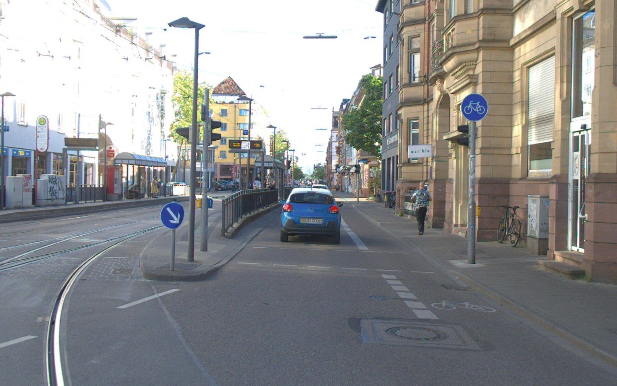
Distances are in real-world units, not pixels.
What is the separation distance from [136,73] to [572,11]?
6223cm

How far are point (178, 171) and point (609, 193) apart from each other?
6941cm

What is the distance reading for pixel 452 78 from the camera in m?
22.2

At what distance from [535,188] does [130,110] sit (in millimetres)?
58897

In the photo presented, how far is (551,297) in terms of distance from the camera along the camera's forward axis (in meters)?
8.11

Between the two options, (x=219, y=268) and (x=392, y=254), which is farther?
(x=392, y=254)

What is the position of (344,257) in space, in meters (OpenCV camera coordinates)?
(0.76, 1.29, 13.25)

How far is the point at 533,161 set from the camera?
1735 cm

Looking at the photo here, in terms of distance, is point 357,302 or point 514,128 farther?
point 514,128

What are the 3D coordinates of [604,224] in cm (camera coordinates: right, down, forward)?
(496, 51, 1049)

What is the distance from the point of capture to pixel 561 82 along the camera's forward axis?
15.2 m

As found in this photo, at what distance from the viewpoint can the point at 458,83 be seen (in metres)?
20.1

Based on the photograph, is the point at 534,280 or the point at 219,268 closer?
the point at 534,280

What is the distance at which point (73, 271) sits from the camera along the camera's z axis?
9576 mm

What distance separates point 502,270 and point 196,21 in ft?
23.6

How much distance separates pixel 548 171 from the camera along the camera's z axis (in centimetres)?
1541

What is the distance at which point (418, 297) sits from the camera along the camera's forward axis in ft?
27.0

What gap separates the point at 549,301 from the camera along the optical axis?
7.86 meters

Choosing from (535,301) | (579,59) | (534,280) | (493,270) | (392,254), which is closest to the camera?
(535,301)

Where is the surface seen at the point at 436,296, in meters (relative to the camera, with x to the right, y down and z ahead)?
(1.70, 1.30, 8.34)

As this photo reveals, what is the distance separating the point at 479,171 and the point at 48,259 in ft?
40.5

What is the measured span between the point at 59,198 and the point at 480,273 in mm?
24314

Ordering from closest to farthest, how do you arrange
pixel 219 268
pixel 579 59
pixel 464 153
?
pixel 219 268 → pixel 579 59 → pixel 464 153
